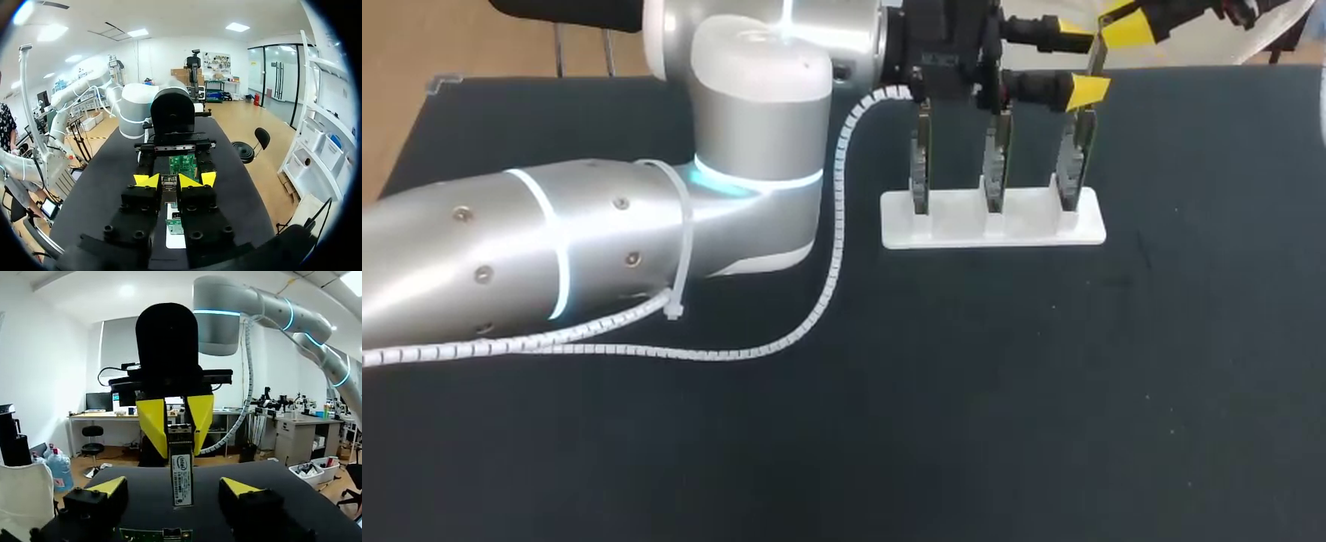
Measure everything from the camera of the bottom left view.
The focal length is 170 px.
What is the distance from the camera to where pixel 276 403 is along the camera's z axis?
1866mm

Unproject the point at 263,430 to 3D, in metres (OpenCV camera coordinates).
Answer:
(1.246, 0.346, 2.252)

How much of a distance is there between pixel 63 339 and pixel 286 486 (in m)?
3.11

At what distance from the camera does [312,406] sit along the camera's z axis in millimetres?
2249

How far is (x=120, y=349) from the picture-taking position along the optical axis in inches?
113.21

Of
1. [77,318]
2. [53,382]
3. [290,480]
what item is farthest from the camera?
[77,318]

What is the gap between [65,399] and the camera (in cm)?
224.3

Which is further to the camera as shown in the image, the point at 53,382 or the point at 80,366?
the point at 80,366

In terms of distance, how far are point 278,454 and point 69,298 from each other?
144.37 inches

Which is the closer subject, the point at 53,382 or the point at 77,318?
the point at 53,382

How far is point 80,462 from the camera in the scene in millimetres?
2181

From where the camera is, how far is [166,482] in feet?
1.49

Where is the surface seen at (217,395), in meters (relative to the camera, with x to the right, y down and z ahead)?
(0.657, -0.200, 2.893)

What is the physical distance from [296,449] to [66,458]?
8.565ft

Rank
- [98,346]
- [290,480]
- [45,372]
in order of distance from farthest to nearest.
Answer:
[98,346], [45,372], [290,480]

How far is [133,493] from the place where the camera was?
1.282ft

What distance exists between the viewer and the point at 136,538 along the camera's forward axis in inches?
4.32

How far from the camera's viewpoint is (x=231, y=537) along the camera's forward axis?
0.23m

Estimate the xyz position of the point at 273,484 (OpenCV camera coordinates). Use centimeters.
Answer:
(28.5, 22.8, 40.2)

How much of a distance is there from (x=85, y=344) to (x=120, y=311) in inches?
38.34

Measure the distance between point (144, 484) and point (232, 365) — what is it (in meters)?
2.84

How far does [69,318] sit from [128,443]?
260.0cm
